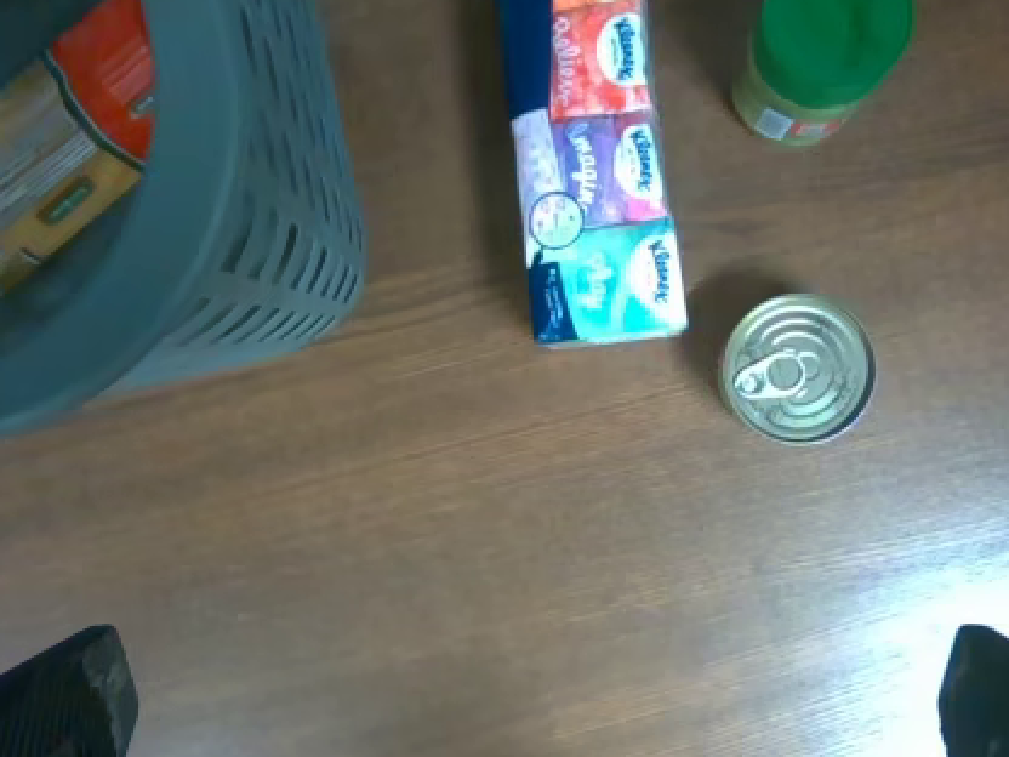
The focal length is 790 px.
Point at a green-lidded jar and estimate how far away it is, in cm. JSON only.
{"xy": [835, 20], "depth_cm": 34.6}
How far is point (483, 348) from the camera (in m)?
0.44
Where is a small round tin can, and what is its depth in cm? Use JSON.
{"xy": [799, 370], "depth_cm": 39.5}
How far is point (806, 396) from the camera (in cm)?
39.5
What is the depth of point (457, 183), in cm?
44.1
